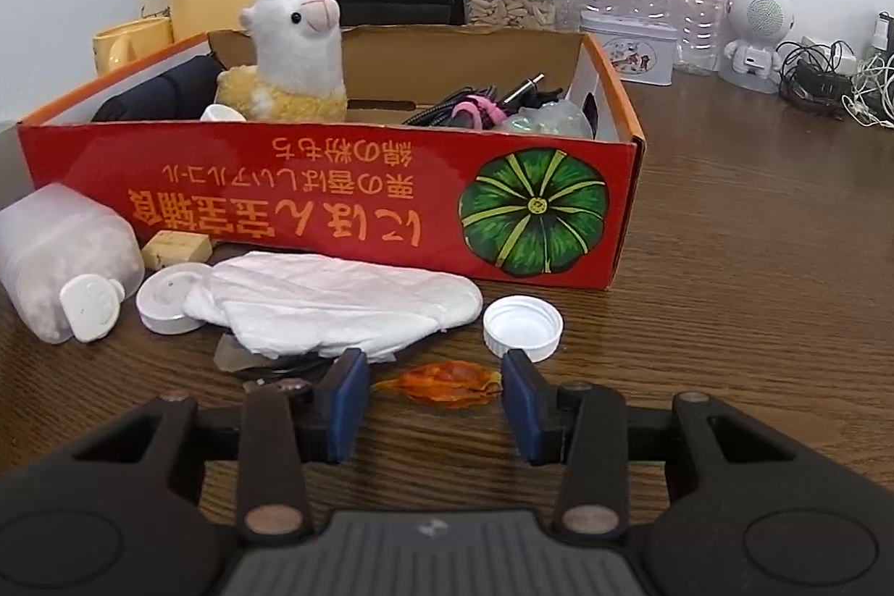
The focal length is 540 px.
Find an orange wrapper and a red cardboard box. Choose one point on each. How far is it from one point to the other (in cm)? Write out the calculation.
Orange wrapper: at (438, 384), depth ≈ 16.9 cm
Red cardboard box: at (326, 190), depth ≈ 22.1 cm
Gap in the image plane ≈ 8.1 cm
Depth gap = 22.1 - 16.9 = 5.2 cm
Total distance = √(gap in the image plane² + depth gap²) = √(8.1² + 5.2²) = 9.6 cm
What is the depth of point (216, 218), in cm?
24.1
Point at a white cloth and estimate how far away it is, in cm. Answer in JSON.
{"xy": [333, 299], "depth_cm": 19.4}
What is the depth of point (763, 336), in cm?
20.0
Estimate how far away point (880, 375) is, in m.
0.171
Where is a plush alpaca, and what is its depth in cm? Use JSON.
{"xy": [293, 45], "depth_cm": 29.3}
